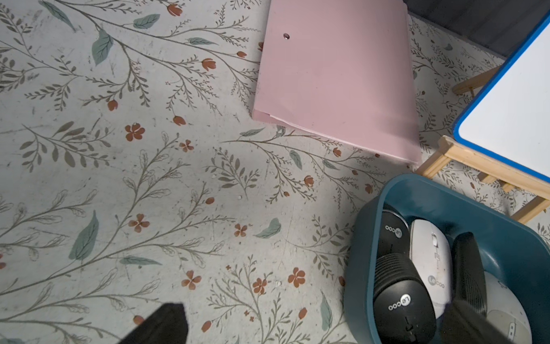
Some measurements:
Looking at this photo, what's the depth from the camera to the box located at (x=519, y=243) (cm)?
approximately 28.8 cm
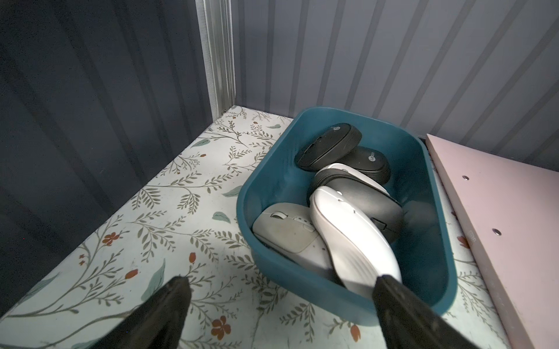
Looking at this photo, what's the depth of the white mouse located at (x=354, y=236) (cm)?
approximately 14.3 cm
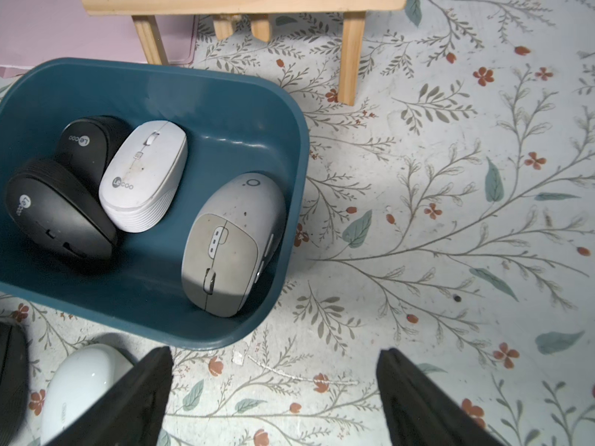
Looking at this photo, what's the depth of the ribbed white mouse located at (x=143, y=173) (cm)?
approximately 19.4 cm
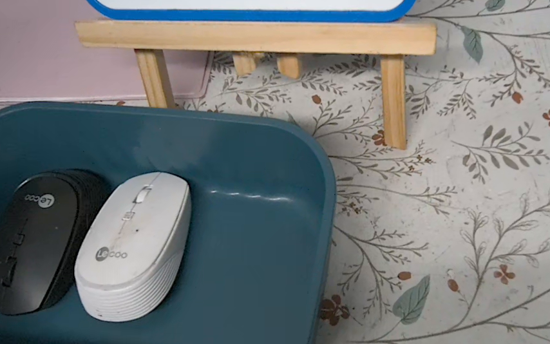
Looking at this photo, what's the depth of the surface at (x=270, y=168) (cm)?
approximately 29.0 cm
